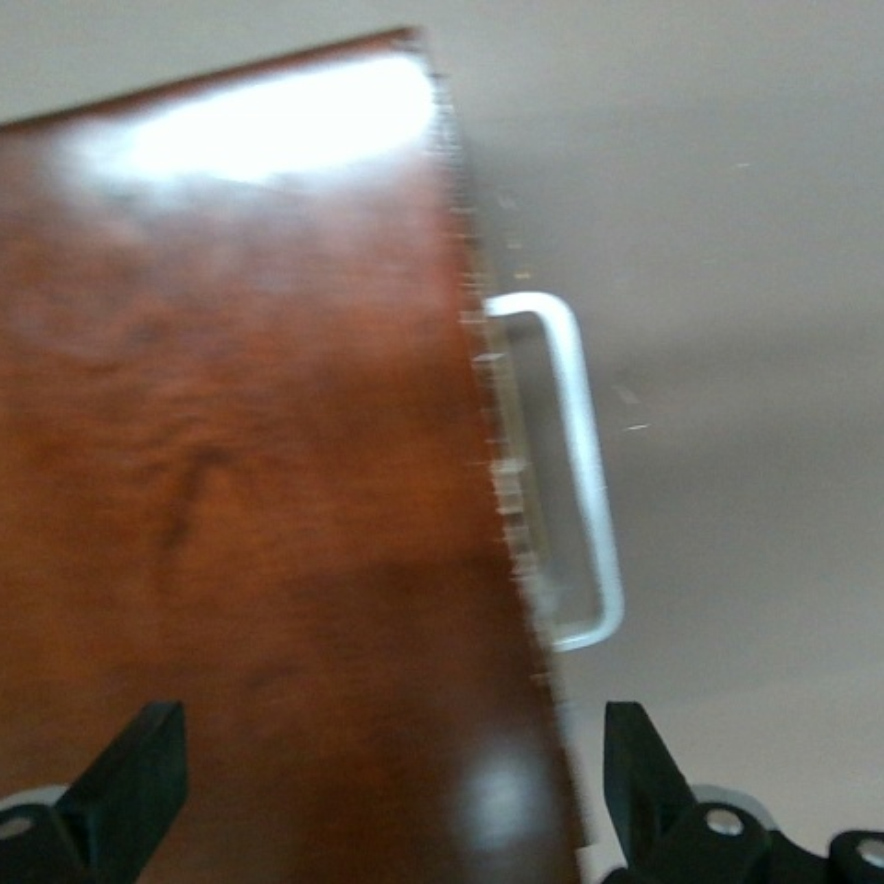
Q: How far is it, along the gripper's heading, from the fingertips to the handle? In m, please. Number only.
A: 0.294
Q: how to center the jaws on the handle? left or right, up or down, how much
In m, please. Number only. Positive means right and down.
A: [0.084, -0.116]
